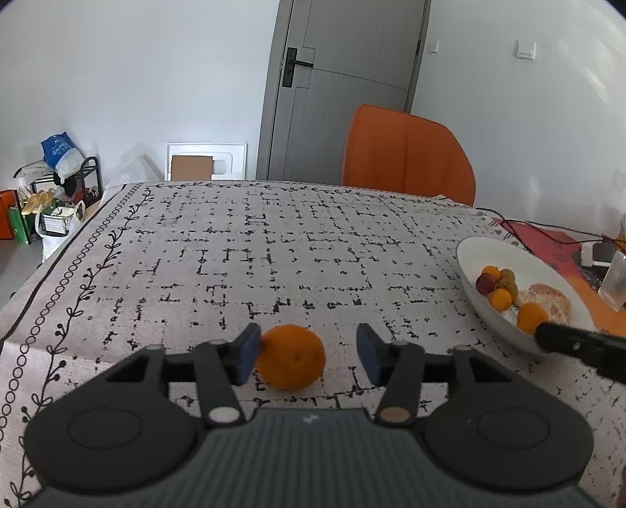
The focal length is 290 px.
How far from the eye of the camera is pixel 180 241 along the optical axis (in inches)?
11.43

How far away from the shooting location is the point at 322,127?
1579mm

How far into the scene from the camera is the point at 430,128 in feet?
2.594

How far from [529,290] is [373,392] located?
27.4 centimetres

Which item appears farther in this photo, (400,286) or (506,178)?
(506,178)

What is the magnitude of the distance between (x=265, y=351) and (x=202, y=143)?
162.4 centimetres

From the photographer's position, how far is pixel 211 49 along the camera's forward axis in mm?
1187

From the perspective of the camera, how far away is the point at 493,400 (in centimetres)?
5.7

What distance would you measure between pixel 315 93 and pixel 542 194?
1.264m

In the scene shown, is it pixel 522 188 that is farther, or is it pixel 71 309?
pixel 522 188

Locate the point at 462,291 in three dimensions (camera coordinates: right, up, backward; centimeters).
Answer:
(17.0, -3.5, -29.4)

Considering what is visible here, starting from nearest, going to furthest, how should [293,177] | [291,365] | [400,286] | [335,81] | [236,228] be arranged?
1. [291,365]
2. [400,286]
3. [236,228]
4. [335,81]
5. [293,177]

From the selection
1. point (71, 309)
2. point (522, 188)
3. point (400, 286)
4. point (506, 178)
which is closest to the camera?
point (71, 309)

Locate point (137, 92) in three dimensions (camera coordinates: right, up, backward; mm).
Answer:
(-967, 946, -1211)

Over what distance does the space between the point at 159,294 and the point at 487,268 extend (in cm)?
34.7

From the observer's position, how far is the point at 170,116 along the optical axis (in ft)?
4.434

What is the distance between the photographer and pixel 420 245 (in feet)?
1.179

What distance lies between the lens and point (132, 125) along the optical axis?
1.313 m

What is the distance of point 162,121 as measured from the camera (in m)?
1.355

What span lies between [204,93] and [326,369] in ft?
5.314

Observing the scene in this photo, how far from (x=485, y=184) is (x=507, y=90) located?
1.461 ft

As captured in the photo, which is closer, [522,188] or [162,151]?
[522,188]

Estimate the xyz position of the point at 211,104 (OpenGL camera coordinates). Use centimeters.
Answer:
(-54.4, 86.4, -137.0)
